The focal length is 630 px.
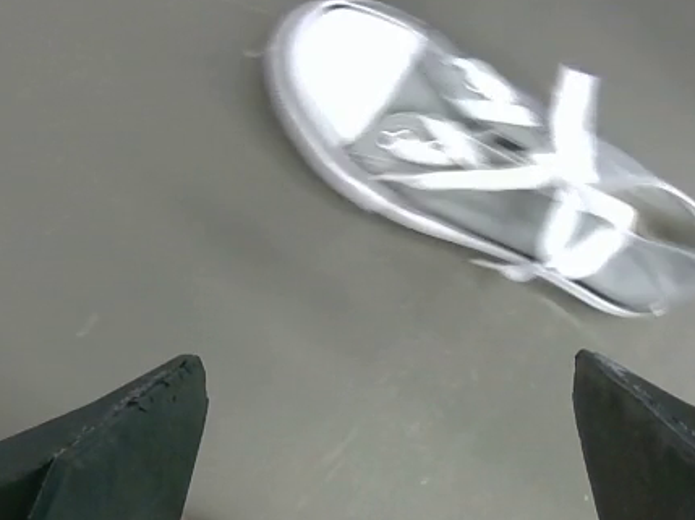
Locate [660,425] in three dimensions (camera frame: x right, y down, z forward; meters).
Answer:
(0.050, 0.027, 0.098)

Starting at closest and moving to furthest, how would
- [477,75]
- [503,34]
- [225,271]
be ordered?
[477,75], [225,271], [503,34]

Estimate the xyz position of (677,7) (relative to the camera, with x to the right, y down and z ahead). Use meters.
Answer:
(0.210, -0.161, 0.395)

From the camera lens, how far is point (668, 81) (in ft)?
1.275

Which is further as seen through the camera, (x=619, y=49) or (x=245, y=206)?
(x=619, y=49)

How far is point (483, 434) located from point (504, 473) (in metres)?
0.025

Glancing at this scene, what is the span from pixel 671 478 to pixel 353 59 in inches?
10.41

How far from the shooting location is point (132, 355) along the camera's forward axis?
32.0 centimetres

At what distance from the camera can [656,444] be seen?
98 millimetres

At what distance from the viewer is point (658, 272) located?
1.015ft

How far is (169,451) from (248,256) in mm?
214

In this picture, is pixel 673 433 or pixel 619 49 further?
pixel 619 49

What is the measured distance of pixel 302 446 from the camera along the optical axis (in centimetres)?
32.9

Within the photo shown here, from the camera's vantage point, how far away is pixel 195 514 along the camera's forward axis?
1.039 feet

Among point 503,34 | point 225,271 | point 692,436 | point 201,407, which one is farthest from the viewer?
point 503,34

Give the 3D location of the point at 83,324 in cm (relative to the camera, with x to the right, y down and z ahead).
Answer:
(-13.0, 3.2, 31.8)

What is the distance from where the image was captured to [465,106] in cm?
31.2

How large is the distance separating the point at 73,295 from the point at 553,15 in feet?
1.029

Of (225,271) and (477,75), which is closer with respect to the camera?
(477,75)

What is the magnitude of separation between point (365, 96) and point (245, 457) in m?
0.193

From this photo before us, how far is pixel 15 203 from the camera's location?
1.049 feet

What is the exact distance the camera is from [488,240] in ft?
1.081

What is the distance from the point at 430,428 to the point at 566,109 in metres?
0.179
